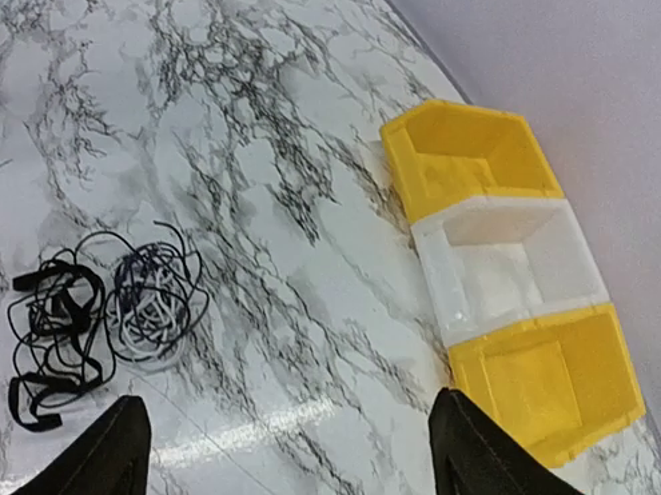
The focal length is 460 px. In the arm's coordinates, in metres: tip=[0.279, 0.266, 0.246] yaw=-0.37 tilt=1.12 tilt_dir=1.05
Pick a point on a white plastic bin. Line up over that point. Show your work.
White plastic bin: pixel (505, 260)
Where the gripper would land: (193, 461)
Offset right in the picture ≈ 0.315 m
Offset up in the picture ≈ 0.194 m
Picture right, in the arm's axes = (cos(yaw), sin(yaw)) = (cos(-0.37), sin(-0.37)) = (0.932, -0.362)
Picture up, in the arm's axes = (-sin(yaw), cos(yaw)) = (0.362, 0.932)
Move = offset right × picture right + offset up × picture up = 0.315 × (0.932, -0.362) + 0.194 × (0.362, 0.932) = (0.364, 0.067) m
Target = tip + move = (0.279, 0.266) + (0.364, 0.067) = (0.643, 0.333) m
Length of the move = √(0.364² + 0.067²) = 0.370 m
Already lined up (within 0.02 m)? 0.370 ≥ 0.02, so no
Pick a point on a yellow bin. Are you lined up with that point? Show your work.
Yellow bin: pixel (553, 378)
Where the gripper would land: (193, 461)
Offset right in the picture ≈ 0.348 m
Offset up in the picture ≈ 0.060 m
Picture right, in the arm's axes = (cos(yaw), sin(yaw)) = (cos(-0.37), sin(-0.37)) = (0.932, -0.362)
Picture up, in the arm's axes = (-sin(yaw), cos(yaw)) = (0.362, 0.932)
Move = offset right × picture right + offset up × picture up = 0.348 × (0.932, -0.362) + 0.060 × (0.362, 0.932) = (0.346, -0.070) m
Target = tip + move = (0.279, 0.266) + (0.346, -0.070) = (0.625, 0.196) m
Length of the move = √(0.346² + (-0.070)²) = 0.353 m
Lined up (within 0.02 m)? 0.353 ≥ 0.02, so no
